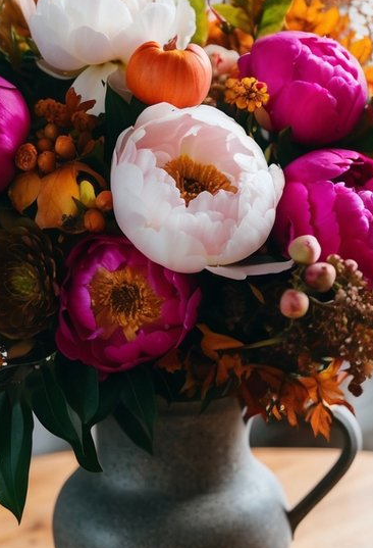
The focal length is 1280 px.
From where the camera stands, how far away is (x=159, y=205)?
2.59ft

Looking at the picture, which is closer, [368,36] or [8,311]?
[8,311]

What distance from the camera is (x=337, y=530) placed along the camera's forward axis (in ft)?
4.32

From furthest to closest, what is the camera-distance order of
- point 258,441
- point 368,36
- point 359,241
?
point 258,441 > point 368,36 > point 359,241

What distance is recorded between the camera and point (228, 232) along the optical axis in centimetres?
80

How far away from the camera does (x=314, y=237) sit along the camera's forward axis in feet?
2.69

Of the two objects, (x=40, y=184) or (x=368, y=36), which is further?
(x=368, y=36)

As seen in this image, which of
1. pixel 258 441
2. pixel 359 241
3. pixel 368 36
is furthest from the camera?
pixel 258 441

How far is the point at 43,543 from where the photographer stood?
130 cm

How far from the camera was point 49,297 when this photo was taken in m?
0.83

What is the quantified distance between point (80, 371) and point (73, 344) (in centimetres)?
3

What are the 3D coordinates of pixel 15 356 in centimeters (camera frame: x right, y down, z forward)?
(-11, 5, 86)

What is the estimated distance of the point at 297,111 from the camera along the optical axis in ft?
2.84

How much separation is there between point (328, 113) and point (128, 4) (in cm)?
16

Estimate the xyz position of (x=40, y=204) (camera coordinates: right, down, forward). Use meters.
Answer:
(-0.09, -0.04, 0.83)

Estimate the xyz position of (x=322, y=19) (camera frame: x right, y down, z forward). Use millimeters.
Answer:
(106, -197, 985)

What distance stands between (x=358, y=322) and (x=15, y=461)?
233 millimetres

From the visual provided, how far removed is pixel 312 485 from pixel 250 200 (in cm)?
67

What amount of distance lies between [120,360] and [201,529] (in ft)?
0.66

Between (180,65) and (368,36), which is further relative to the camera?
(368,36)

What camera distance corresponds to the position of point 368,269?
829 millimetres

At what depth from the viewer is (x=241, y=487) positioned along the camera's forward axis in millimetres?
998

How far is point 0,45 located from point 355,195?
29cm
